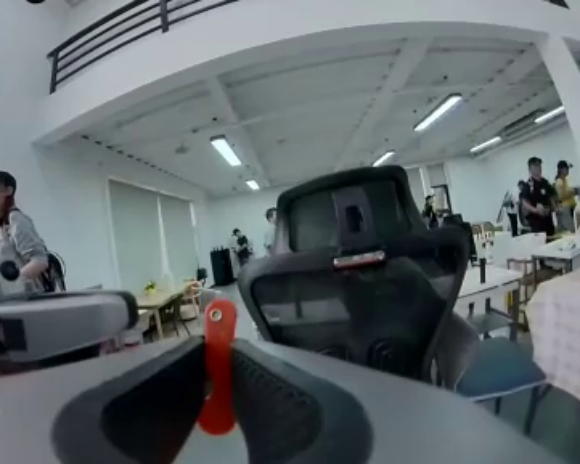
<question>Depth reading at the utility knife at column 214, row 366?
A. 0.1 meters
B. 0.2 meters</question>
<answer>A</answer>
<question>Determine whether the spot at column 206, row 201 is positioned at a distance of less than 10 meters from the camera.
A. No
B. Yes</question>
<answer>B</answer>
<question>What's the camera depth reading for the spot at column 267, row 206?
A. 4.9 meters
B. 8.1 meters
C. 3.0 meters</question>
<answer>A</answer>
